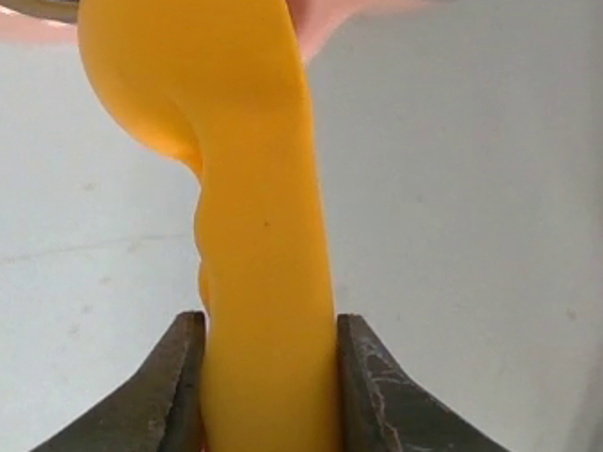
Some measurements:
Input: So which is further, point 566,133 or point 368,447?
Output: point 566,133
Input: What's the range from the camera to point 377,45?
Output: 39.0 cm
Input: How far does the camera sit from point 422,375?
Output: 51.5 cm
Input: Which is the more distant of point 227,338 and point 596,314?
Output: point 596,314
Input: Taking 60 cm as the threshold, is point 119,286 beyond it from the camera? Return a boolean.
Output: false
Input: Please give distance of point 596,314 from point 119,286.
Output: 42.2 cm
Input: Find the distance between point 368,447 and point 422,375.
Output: 44.2 cm
